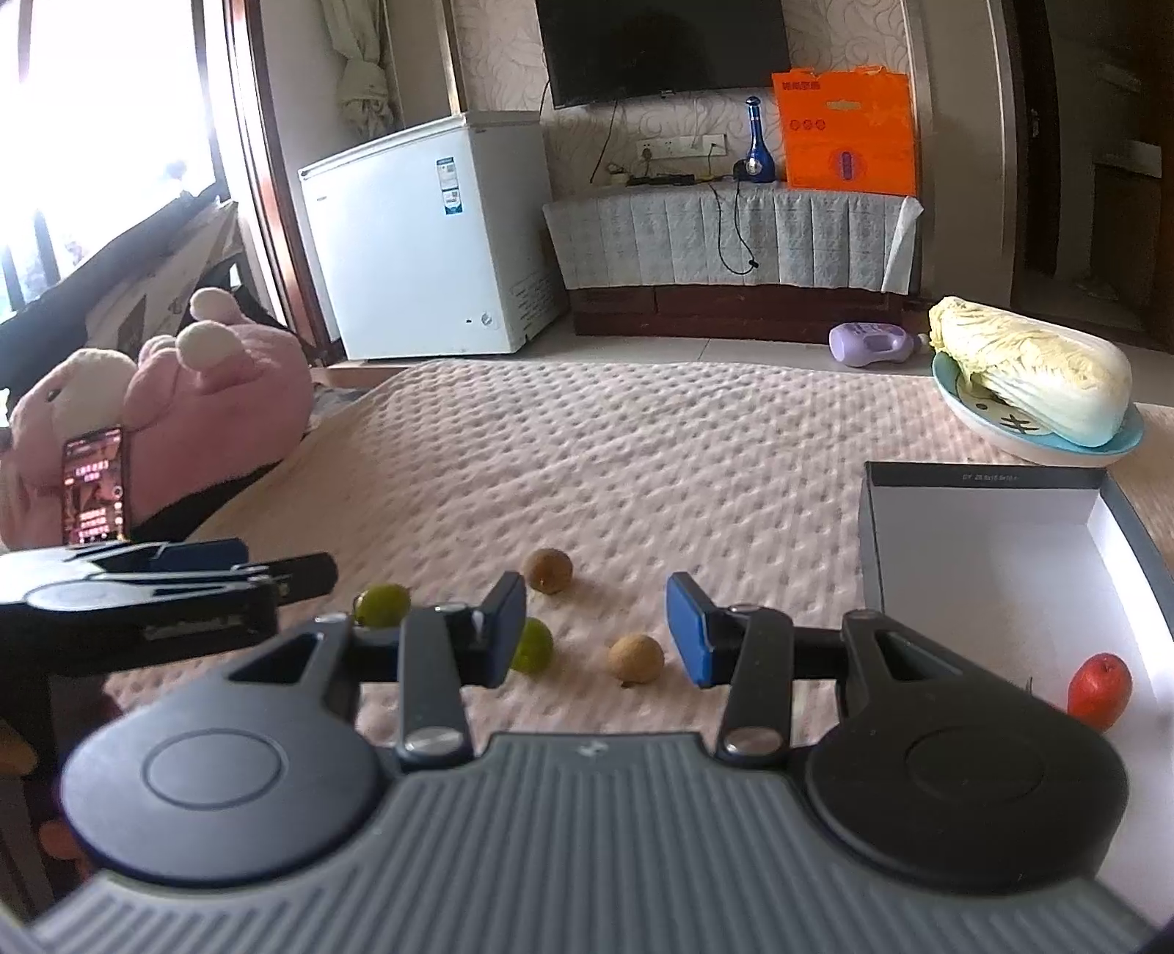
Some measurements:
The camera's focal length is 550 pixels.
Test: the tan fruit at (x=637, y=659) width greater than 0.012 metres?
1. Yes
2. No
=> 1. Yes
How much is the distance from the cabbage at (x=1035, y=374) to the tan fruit at (x=637, y=659)?
1. 0.353 metres
2. 0.658 metres
=> 1. 0.353 metres
i need the depth for the brown fruit at (x=549, y=569)
1. 0.430 metres
2. 0.281 metres
=> 2. 0.281 metres
Determine whether the grey box at (x=984, y=543) or the cabbage at (x=1035, y=374) is closer to the camera.
1. the cabbage
2. the grey box
=> 2. the grey box
